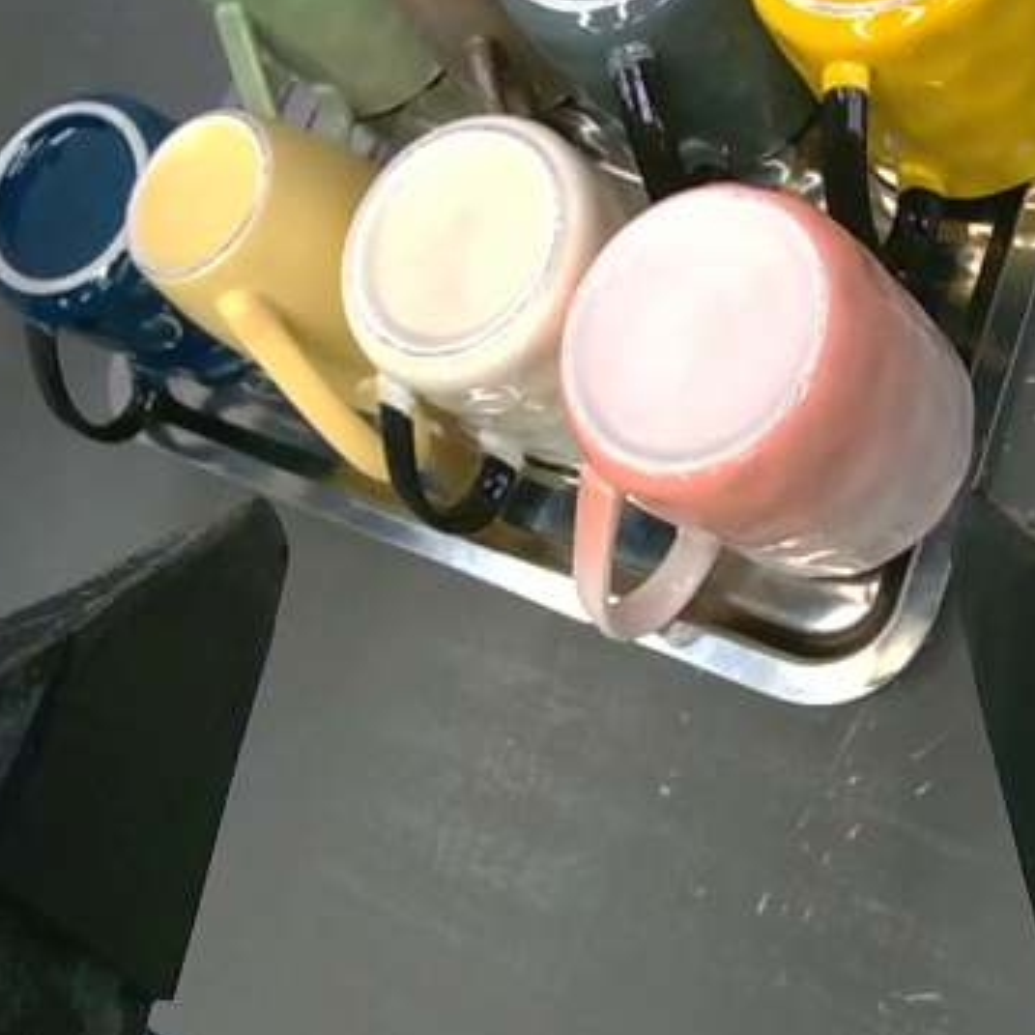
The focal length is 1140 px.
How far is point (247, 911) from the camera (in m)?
0.381
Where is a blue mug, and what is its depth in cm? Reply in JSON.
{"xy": [56, 186], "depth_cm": 39.1}
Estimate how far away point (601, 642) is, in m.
0.359
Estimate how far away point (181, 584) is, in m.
0.116
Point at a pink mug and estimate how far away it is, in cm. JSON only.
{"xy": [766, 389], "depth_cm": 25.3}
